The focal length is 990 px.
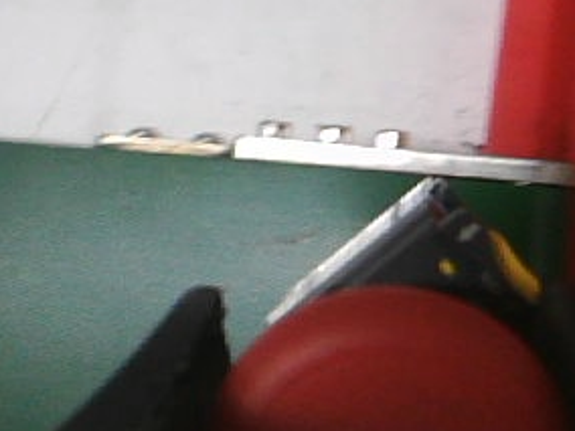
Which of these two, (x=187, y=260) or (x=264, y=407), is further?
(x=187, y=260)

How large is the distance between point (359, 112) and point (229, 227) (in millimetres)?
82

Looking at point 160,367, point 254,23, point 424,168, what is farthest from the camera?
point 254,23

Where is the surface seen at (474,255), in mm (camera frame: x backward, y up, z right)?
(-107, -4, 20)

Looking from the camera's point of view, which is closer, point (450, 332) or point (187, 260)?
point (450, 332)

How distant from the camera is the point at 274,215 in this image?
225 millimetres

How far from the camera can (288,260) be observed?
22.4 centimetres

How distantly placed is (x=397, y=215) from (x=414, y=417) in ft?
0.084

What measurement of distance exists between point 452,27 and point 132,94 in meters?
0.099

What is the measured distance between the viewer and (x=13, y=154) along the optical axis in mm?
234

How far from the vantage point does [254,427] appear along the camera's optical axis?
0.097 m

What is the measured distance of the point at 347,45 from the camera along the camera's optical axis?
294 mm

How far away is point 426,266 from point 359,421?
0.065 feet

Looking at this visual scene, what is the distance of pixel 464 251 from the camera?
0.352 ft

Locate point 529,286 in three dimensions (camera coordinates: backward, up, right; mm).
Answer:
(-109, -8, 26)

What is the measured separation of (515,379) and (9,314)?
0.161 metres

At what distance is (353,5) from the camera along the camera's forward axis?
0.294m

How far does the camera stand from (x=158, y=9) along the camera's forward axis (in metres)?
0.304

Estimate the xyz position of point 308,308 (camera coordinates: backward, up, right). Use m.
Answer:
(-0.103, -0.009, 0.002)

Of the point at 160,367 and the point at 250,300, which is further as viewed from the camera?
the point at 250,300

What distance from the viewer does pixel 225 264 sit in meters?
0.227

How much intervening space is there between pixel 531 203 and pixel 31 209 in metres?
0.112

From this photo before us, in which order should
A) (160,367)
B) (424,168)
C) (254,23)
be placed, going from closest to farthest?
(160,367), (424,168), (254,23)
